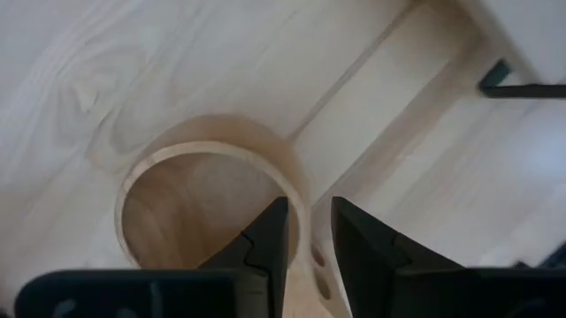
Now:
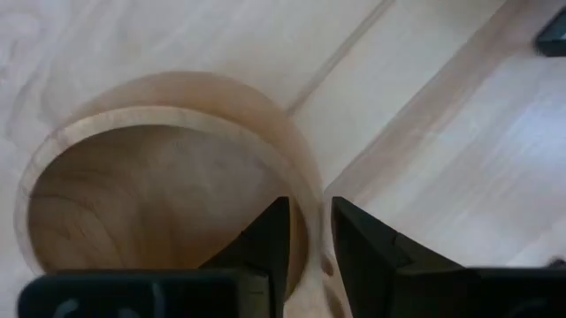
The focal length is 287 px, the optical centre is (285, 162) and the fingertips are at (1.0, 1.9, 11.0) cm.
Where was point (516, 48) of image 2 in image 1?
[464, 91]
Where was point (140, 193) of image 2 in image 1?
[182, 200]
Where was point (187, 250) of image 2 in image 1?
[212, 240]
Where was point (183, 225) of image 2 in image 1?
[209, 224]
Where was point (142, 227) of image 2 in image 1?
[178, 226]
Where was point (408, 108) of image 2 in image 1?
[382, 137]
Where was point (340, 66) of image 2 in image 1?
[327, 107]
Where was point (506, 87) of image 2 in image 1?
[460, 121]
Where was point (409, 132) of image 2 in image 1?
[383, 156]
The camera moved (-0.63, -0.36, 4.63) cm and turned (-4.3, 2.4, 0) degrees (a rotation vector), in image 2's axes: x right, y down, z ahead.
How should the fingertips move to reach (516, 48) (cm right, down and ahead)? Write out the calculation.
Same point in image 1: (464, 91)
Lens distortion: small
Corrected for the turn = (464, 91) rotated by (4.3, -2.4, 0) degrees = (451, 70)
Shift in x = 451 - 516 = -65 px
Pixels from centre = 451 - 285 = 166 px
Depth = (focal length * move right - pixels from centre * move ahead) / shift = (287 * (-0.63) - 166 * 4.63) / (-65) = (-180.81 - 768.58) / (-65) = -949.39 / (-65) = 14.6 cm
Right of the camera ≈ 11.9 cm
Down from the camera ≈ -5.9 cm
Offset = (right, down, depth) - fingertips = (11.9, -5.9, 14.6) - (1.0, 1.9, 11.0) = (10.9, -7.8, 3.6) cm
Would the fingertips close on that exact spot? no
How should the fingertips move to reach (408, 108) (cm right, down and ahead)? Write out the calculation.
Same point in image 1: (382, 137)
Lens distortion: small
Corrected for the turn = (382, 137) rotated by (4.3, -2.4, 0) degrees = (370, 116)
Shift in x = 370 - 408 = -38 px
Pixels from centre = 370 - 285 = 85 px
Depth = (focal length * move right - pixels from centre * move ahead) / shift = (287 * (-0.63) - 85 * 4.63) / (-38) = (-180.81 - 393.55) / (-38) = -574.36 / (-38) = 15.1 cm
Right of the camera = (x - centre x) * depth / focal length = (408 - 285) * 15.1 / 287 = 6.5 cm
Down from the camera = (y - centre y) * depth / focal length = (108 - 162) * 15.1 / 287 = -2.8 cm
Offset = (right, down, depth) - fingertips = (6.5, -2.8, 15.1) - (1.0, 1.9, 11.0) = (5.5, -4.7, 4.1) cm
Would the fingertips close on that exact spot? no
